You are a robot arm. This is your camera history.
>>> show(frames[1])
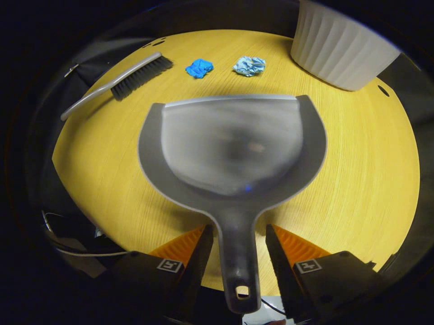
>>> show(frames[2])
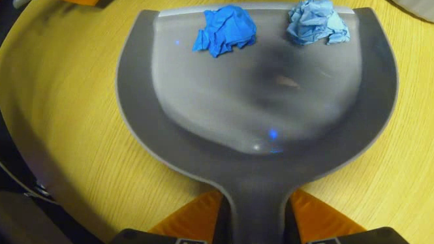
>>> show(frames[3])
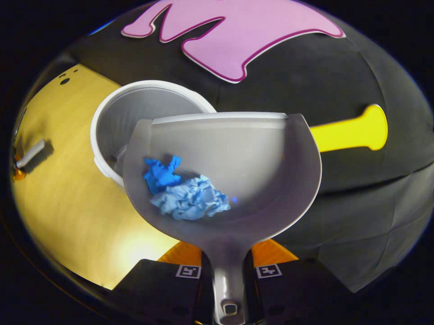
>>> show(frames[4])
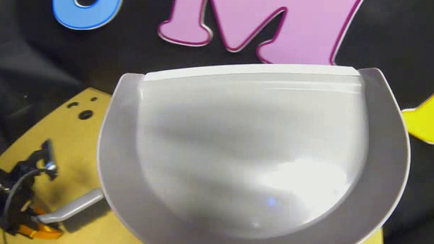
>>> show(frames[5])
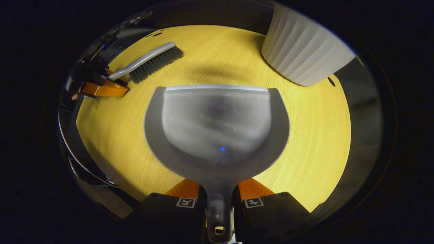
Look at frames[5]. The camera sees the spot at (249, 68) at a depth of 18.1 centimeters.
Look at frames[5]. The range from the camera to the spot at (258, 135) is 15.8 centimeters.
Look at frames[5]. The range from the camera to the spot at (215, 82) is 17.5 centimeters.
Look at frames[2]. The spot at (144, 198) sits 17.1 centimeters from the camera.
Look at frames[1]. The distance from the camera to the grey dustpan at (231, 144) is 16.9 centimeters.
